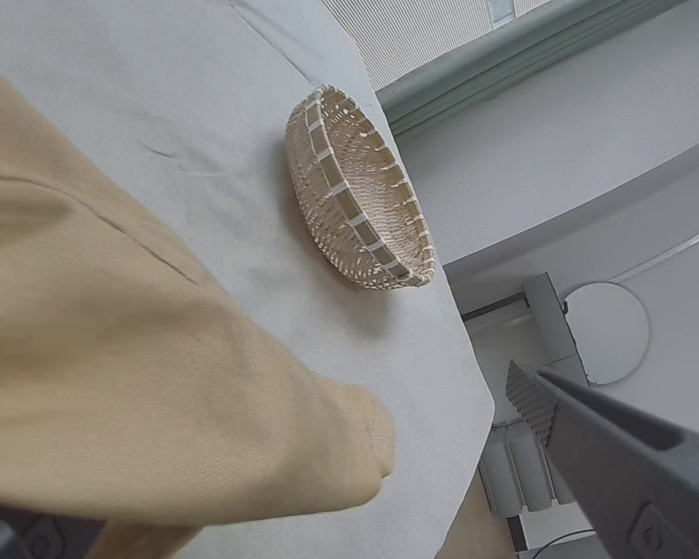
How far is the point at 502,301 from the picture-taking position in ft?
7.026

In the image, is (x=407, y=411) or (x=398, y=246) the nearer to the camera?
(x=407, y=411)

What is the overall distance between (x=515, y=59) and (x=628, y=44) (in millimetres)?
724

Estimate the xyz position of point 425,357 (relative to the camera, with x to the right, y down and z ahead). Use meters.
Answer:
(0.120, 0.125, 0.552)

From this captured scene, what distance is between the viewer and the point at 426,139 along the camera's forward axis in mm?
1792

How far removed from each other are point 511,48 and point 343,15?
842 millimetres

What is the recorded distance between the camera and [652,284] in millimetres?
1889

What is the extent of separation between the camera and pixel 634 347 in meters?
1.950

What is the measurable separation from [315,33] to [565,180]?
1.404m

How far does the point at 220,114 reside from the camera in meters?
0.291

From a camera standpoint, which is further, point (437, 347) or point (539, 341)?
point (539, 341)

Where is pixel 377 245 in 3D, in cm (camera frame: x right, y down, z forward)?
(2.6, -3.1, 31.7)

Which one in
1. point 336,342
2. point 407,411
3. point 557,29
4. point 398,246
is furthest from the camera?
point 557,29

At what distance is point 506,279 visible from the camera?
85.54 inches

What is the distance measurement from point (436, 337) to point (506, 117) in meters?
1.505

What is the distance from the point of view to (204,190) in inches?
9.79

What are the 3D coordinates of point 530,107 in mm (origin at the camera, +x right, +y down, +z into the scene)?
(968, -858, 1553)

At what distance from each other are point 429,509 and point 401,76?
5.498ft

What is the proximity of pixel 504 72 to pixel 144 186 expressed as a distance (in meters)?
1.842

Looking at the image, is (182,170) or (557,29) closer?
(182,170)

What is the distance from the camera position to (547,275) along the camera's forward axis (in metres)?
1.927

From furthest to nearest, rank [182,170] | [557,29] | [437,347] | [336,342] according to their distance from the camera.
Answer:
1. [557,29]
2. [437,347]
3. [336,342]
4. [182,170]

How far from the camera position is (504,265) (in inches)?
85.11
